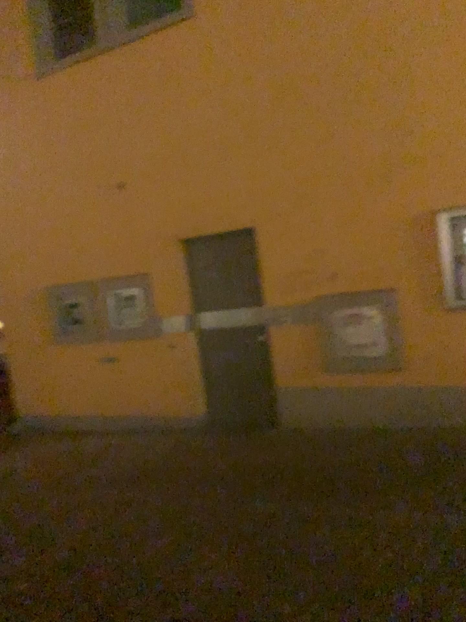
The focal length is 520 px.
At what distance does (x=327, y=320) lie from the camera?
4.82m

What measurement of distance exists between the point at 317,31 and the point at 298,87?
48cm

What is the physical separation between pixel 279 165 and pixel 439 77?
1.49 meters

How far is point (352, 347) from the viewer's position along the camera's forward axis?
4742mm

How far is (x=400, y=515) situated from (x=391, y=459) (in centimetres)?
86

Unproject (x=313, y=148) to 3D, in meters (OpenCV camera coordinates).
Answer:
(0.73, -1.39, 4.70)

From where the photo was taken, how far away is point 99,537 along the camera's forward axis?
11.3 ft

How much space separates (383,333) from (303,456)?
1.27 metres

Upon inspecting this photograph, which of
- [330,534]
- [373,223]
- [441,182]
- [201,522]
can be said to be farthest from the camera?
[373,223]

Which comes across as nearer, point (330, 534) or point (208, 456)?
point (330, 534)

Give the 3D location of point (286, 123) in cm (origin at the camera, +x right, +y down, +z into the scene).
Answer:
(50, -164, 479)

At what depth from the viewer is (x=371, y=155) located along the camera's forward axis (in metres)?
4.48

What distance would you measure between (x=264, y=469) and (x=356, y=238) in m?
2.12

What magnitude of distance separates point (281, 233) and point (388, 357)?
1488mm

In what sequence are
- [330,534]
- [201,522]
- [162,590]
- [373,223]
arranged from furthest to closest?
1. [373,223]
2. [201,522]
3. [330,534]
4. [162,590]

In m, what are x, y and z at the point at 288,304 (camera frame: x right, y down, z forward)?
(0.54, 0.00, 4.99)

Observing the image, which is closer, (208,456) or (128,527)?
(128,527)

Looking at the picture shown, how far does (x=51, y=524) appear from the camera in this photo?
148 inches

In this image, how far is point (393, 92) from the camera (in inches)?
171

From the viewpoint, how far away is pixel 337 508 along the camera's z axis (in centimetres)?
336

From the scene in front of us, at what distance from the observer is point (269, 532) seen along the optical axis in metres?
3.18

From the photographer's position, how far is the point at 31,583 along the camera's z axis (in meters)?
2.98
